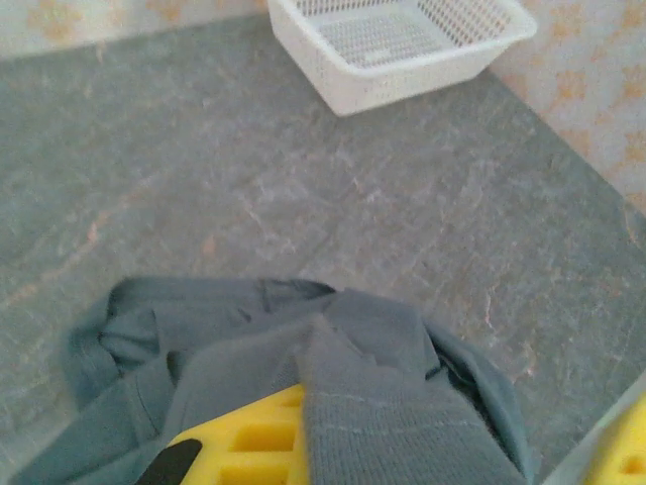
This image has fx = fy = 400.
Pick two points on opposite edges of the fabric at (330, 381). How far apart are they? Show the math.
Actual size: about 39.0 cm
Edge pixels: (71, 381), (509, 381)
Size in the image = 509 - 71 = 438 px
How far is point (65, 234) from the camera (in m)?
0.386
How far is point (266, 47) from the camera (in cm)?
58.0
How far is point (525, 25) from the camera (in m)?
0.558
